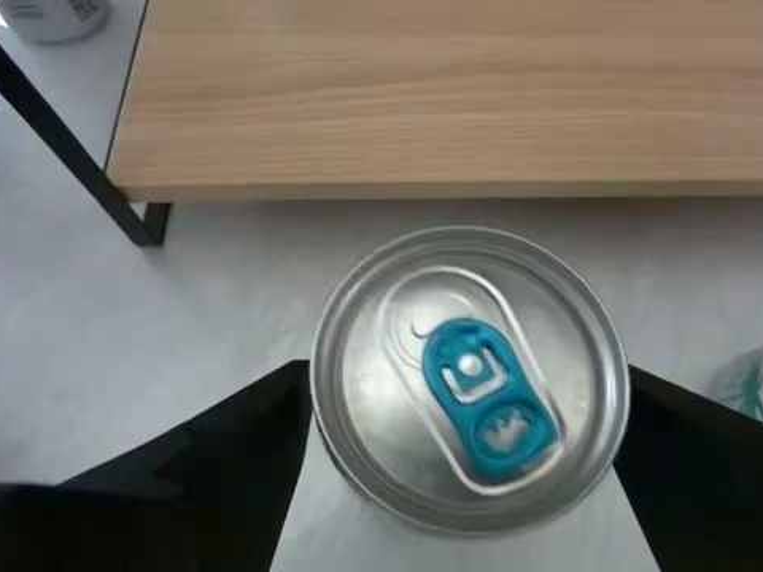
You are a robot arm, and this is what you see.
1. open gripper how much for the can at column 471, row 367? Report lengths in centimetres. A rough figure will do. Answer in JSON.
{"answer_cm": 5}
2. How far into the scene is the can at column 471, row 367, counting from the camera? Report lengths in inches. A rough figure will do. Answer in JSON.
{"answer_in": 3}
